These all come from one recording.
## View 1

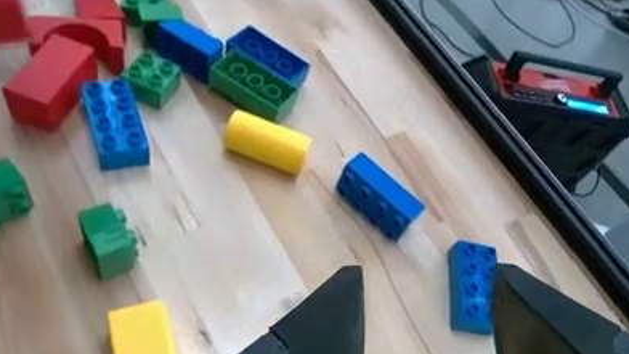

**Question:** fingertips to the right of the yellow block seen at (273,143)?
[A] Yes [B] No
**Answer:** [A] Yes

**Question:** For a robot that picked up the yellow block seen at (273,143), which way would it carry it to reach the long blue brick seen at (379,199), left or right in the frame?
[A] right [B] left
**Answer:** [A] right

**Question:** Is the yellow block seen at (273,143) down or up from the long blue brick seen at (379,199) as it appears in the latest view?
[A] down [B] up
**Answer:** [B] up

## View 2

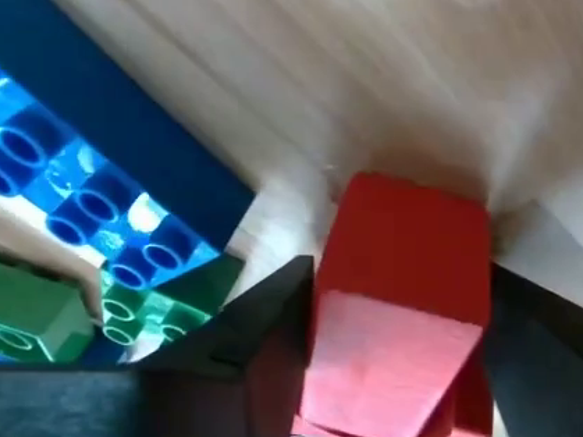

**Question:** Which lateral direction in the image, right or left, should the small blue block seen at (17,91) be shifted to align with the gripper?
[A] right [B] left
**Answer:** [A] right

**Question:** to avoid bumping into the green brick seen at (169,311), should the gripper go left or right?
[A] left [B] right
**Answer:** [B] right

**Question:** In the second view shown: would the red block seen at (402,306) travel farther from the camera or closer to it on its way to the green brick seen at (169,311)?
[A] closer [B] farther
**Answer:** [B] farther

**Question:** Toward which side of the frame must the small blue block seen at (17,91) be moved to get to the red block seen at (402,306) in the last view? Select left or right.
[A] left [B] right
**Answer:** [B] right

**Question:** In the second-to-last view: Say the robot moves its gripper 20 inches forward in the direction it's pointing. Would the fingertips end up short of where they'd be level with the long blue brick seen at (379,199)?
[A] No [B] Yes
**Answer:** [A] No

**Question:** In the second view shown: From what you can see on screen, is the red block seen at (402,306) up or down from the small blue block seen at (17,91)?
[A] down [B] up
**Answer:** [A] down

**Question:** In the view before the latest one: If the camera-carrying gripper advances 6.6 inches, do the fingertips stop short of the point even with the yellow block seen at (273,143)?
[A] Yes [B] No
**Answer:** [A] Yes

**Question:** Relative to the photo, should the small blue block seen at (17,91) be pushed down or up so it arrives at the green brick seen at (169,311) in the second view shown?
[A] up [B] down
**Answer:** [B] down

